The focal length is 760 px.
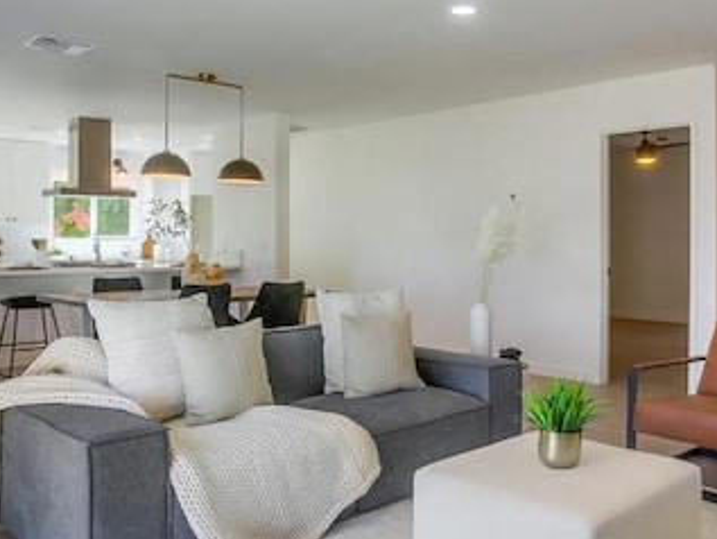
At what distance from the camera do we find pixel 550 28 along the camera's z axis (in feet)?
14.9

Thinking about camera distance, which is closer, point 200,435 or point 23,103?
point 200,435

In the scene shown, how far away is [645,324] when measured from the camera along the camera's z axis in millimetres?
10217

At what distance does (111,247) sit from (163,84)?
576 cm

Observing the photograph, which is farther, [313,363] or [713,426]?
[313,363]

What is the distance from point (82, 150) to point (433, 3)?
5317mm

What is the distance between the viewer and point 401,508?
343 cm

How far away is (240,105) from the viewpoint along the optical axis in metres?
7.54

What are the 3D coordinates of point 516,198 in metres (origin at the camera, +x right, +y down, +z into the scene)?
(1.46, -0.65, 6.79)

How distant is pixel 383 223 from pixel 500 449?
5.60 metres

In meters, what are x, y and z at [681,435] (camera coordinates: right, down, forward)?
(1.58, 0.81, 3.54)

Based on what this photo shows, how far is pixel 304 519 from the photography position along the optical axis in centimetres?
304

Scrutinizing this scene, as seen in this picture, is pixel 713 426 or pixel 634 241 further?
pixel 634 241

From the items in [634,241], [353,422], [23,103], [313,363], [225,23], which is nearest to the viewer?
[353,422]

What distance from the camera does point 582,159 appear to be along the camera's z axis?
244 inches

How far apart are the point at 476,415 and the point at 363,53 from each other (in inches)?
111

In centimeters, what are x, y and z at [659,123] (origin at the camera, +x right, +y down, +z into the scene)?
(237, -115, 566)

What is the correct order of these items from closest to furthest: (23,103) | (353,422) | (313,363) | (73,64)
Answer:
(353,422) → (313,363) → (73,64) → (23,103)

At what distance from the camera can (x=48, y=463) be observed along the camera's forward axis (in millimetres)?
2895

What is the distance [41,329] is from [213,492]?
5.97 metres

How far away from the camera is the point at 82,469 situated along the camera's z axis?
2.66 meters

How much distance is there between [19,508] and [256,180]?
13.0 ft

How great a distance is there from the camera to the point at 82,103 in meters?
7.76
